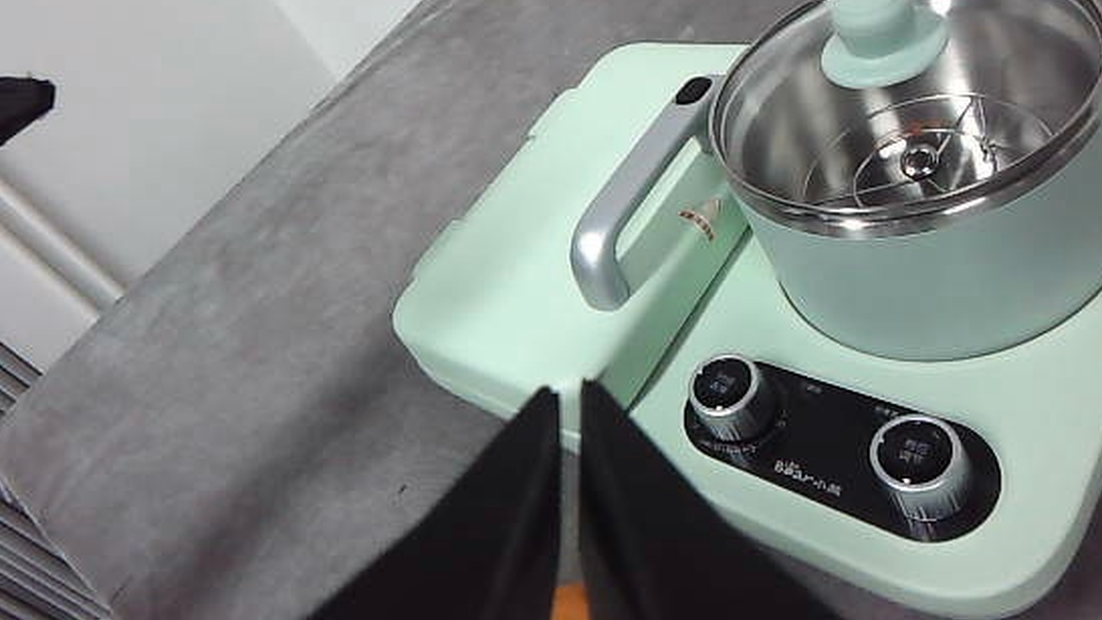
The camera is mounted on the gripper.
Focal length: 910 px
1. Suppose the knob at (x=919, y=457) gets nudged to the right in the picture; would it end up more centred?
no
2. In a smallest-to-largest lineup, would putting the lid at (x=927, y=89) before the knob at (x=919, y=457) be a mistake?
yes
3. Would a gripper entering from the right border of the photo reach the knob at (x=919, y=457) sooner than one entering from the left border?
yes
